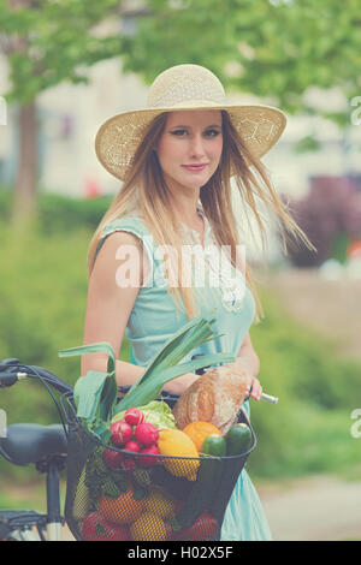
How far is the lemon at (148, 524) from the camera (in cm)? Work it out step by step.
Edges: (130, 529), (167, 529)
True size: about 5.5 cm
Size in the image = 167 - 130 = 37 px
Focal length: about 2130 px
Depth = focal length * true size / size in the image = 2130 * 5.5 / 37 = 316.6 cm
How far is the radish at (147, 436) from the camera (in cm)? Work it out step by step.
Edges: (134, 435), (158, 435)
True size: about 3.7 cm
Size in the image = 158 - 134 = 24 px
Depth = focal length * true size / size in the image = 2130 * 3.7 / 24 = 328.4 cm
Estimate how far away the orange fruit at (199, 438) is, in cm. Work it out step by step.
Edges: (197, 450), (220, 431)
True size: about 4.6 cm
Size in the image = sqrt((220 - 197)^2 + (450 - 431)^2) = 30 px
Depth = focal length * true size / size in the image = 2130 * 4.6 / 30 = 326.6 cm
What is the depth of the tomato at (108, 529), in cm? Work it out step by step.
Edges: (81, 530), (128, 530)
True size: about 7.2 cm
Size in the image = 128 - 81 = 47 px
Depth = focal length * true size / size in the image = 2130 * 7.2 / 47 = 326.3 cm
